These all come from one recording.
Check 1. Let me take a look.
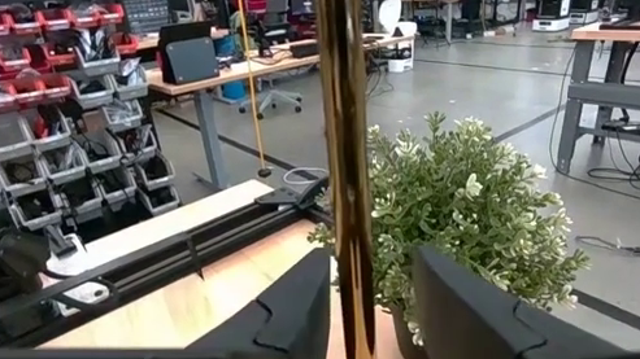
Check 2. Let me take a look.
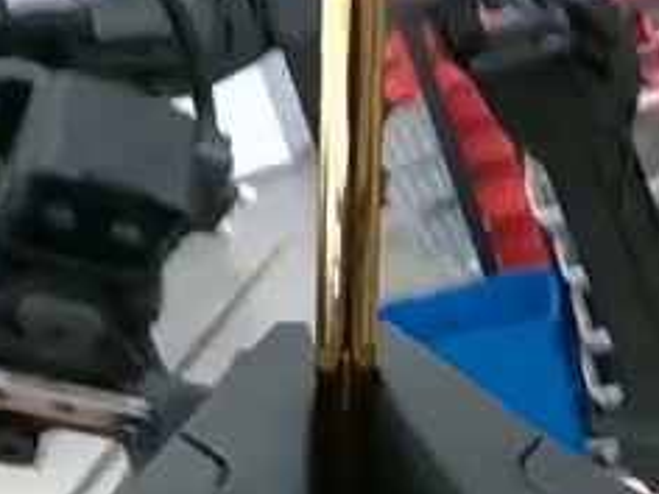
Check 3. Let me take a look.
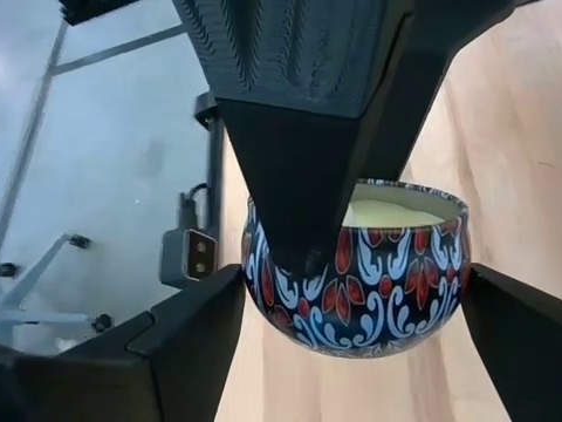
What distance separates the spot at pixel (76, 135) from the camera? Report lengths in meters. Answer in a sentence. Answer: The camera's distance to the spot at pixel (76, 135) comes out to 2.10 meters.
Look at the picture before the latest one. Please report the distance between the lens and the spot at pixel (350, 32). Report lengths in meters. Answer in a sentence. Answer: The depth of the spot at pixel (350, 32) is 0.08 meters.
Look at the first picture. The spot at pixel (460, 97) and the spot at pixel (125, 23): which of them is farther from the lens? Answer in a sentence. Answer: Between the spot at pixel (125, 23) and the spot at pixel (460, 97), the one that lies farther from the camera is the spot at pixel (460, 97).
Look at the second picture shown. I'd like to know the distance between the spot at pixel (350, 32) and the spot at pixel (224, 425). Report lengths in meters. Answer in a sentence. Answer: The segment joining the spot at pixel (350, 32) and the spot at pixel (224, 425) has a length of 0.04 meters.
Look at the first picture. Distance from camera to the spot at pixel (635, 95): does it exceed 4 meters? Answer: No
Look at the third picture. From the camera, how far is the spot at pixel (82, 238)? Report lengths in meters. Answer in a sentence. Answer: Relative to the camera, the spot at pixel (82, 238) sits at a depth of 1.75 meters.
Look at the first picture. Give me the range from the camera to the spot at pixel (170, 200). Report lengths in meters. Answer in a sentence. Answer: The estimated depth of the spot at pixel (170, 200) from the camera is 2.26 meters.
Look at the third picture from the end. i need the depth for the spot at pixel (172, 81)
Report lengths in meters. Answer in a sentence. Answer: From where the picture was taken, the spot at pixel (172, 81) is about 2.03 meters away.
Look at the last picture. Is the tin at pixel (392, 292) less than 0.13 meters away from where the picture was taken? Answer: Yes
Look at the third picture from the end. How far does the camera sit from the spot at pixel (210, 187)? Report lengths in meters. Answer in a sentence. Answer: The spot at pixel (210, 187) is at a depth of 2.64 meters.
